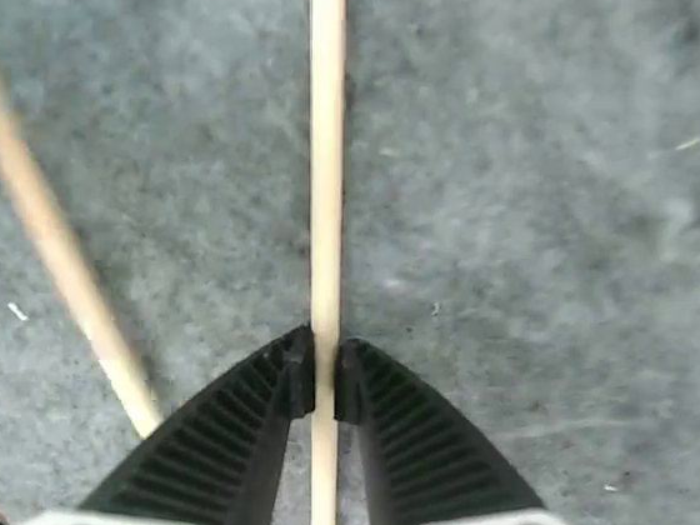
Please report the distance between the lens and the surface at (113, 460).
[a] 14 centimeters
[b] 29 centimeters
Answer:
[a]
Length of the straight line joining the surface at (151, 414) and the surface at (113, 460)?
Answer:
2 centimeters
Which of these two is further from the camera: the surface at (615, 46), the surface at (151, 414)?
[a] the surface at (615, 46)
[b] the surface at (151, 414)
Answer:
[b]
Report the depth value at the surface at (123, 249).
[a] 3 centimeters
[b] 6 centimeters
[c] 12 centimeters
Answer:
[c]
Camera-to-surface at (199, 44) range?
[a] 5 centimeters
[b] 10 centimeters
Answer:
[b]
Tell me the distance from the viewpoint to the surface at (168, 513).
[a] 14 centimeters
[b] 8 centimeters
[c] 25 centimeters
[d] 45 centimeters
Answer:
[b]
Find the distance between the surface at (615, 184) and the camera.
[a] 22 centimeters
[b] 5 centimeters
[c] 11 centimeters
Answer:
[c]
